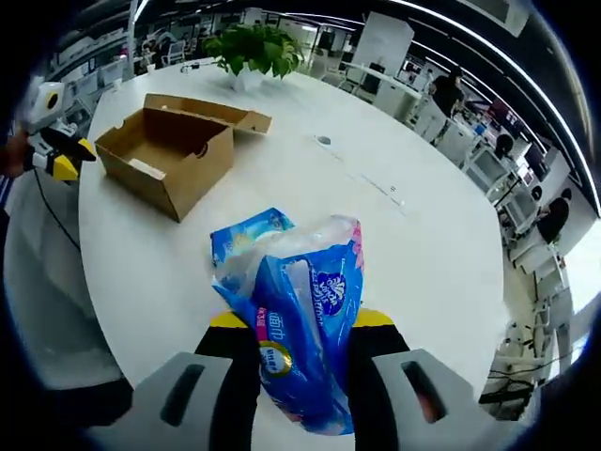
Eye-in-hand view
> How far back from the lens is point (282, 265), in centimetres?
The depth is 8.3 cm.
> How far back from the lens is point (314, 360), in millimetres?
It's roughly 64 mm from the lens.
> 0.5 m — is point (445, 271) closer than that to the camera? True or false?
true
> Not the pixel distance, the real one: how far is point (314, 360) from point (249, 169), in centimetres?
approx 34.8 cm
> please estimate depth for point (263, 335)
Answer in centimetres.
About 7.2 cm.
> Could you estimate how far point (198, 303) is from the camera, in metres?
The camera is 0.206 m from point (198, 303).
